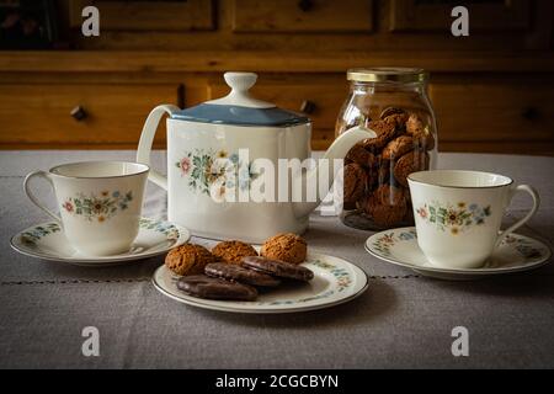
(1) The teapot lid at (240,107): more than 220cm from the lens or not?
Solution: No.
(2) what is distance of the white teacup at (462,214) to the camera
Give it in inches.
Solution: 33.0in.
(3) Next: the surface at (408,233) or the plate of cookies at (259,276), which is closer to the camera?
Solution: The plate of cookies at (259,276).
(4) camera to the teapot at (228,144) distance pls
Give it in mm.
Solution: 961mm.
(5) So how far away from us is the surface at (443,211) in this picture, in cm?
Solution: 84.3cm.
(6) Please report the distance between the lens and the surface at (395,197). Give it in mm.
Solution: 993mm.
